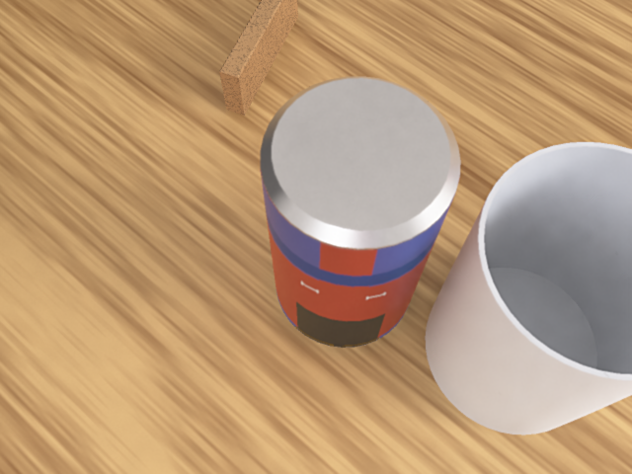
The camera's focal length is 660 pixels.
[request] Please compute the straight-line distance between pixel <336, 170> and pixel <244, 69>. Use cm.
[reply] about 15.0 centimeters
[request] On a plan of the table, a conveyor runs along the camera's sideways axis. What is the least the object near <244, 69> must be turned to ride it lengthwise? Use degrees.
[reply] about 68 degrees
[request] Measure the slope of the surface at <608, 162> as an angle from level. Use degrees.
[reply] about 90 degrees
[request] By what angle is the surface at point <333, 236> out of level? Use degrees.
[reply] about 45 degrees
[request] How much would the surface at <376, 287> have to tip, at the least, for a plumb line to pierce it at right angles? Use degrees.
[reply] about 90 degrees
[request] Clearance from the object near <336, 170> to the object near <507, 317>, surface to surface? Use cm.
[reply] about 1.0 centimeters
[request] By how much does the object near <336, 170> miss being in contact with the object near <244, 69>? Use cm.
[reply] about 7.9 centimeters
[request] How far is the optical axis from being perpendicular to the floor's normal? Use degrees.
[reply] about 65 degrees
